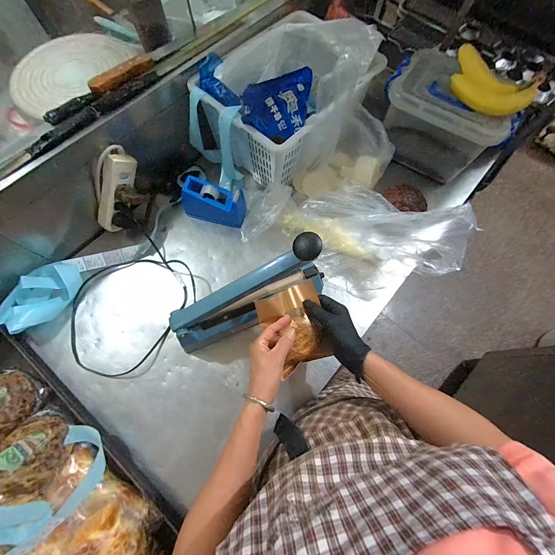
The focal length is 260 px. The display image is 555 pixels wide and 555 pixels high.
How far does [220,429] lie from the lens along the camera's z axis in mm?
485

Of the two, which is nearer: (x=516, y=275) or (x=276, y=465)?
(x=276, y=465)

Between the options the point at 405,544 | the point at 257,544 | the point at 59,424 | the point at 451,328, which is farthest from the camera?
the point at 451,328

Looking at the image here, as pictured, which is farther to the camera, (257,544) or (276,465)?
(276,465)

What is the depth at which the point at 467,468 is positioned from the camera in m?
0.221

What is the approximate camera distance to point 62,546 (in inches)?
15.24

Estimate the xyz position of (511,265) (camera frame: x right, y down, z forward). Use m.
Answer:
(1.308, -0.069, 1.474)

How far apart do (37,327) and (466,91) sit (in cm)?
103.4

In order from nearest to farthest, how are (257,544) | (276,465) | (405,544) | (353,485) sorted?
(405,544), (257,544), (353,485), (276,465)

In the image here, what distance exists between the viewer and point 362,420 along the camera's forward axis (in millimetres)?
375

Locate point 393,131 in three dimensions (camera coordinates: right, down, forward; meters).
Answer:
(0.293, -0.370, 0.668)

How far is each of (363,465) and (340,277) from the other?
36.5 centimetres

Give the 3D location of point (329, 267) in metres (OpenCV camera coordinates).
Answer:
(0.115, -0.023, 0.584)

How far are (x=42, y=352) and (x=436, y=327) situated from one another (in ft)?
5.194

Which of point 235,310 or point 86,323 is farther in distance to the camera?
point 86,323

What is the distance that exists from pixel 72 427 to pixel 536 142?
2.859 meters

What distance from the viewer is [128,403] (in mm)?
502

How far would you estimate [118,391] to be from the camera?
19.92 inches

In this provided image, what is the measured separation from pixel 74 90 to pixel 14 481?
30.10 inches

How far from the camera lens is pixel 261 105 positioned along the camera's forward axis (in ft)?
1.580

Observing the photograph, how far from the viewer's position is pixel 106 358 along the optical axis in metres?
0.525

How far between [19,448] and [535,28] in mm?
1412

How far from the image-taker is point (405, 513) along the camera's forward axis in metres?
0.201
